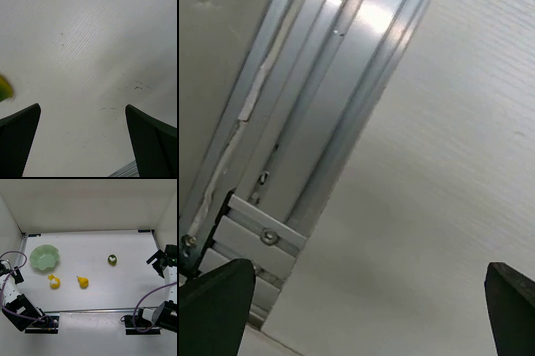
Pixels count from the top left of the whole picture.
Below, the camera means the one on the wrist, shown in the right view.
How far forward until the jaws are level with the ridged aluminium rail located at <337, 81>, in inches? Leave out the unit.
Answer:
5.6
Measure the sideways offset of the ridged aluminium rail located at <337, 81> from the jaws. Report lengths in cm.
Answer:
left by 2.2
